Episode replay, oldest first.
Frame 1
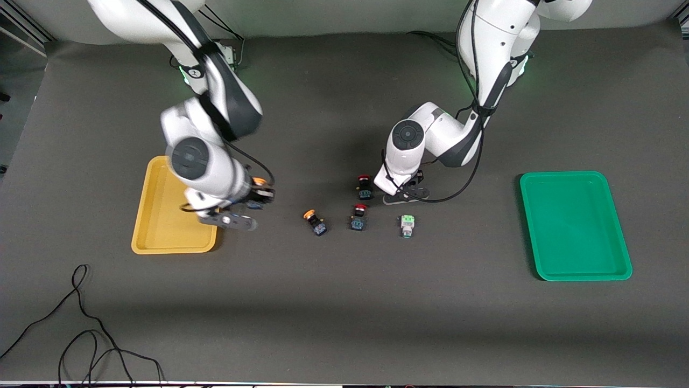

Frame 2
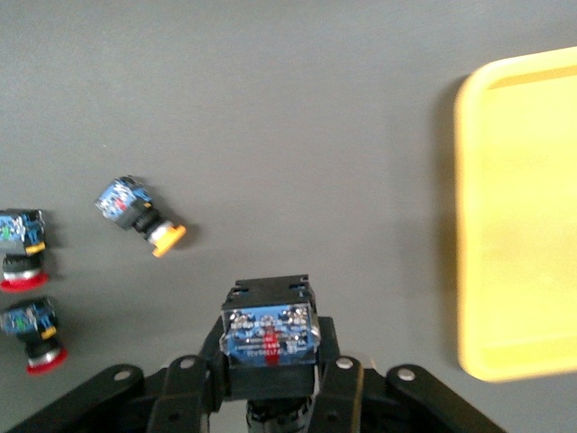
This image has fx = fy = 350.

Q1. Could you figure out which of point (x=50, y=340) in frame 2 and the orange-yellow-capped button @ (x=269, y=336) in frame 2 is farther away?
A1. point (x=50, y=340) in frame 2

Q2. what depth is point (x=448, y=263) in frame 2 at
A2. 37.4 cm

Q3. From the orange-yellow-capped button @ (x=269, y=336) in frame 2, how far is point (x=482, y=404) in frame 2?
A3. 44.0 cm

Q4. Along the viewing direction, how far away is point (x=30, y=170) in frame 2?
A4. 34.0 cm

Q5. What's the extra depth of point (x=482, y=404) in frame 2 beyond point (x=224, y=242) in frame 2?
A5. 6.9 cm

